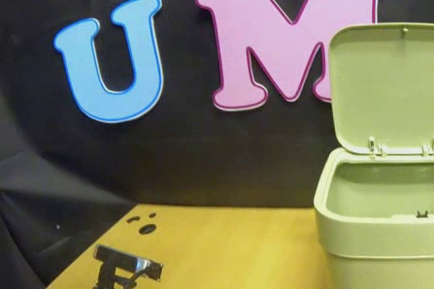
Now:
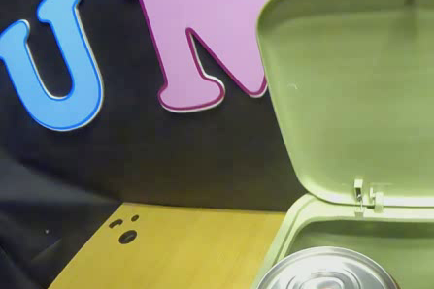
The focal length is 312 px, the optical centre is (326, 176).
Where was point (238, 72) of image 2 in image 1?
[280, 82]
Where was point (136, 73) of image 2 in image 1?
[190, 79]
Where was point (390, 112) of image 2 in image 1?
[391, 96]
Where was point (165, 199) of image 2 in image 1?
[185, 195]
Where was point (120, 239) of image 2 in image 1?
[140, 230]
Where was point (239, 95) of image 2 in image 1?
[277, 100]
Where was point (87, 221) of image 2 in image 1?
[101, 220]
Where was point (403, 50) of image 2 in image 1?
[399, 63]
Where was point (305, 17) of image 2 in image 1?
[353, 45]
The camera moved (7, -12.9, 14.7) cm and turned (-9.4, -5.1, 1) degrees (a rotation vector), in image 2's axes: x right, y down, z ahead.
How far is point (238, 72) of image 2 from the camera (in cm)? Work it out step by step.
Same point in image 1: (280, 82)
Lens distortion: too large to triangulate
Estimated depth ≈ 37.3 cm
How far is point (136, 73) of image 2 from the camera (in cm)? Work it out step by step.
Same point in image 1: (190, 79)
Lens distortion: too large to triangulate
Estimated depth ≈ 37.8 cm
